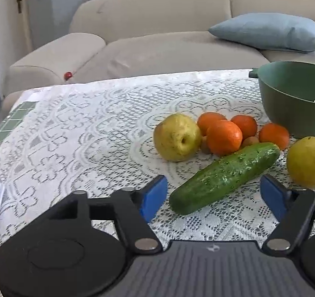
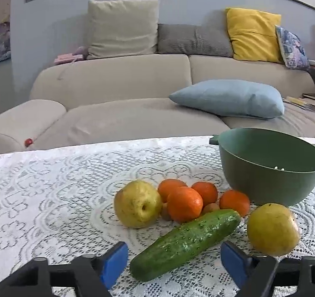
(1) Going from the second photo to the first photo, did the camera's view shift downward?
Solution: yes
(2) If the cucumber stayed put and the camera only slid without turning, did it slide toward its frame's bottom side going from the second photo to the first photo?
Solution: yes
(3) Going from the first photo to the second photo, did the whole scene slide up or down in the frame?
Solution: down
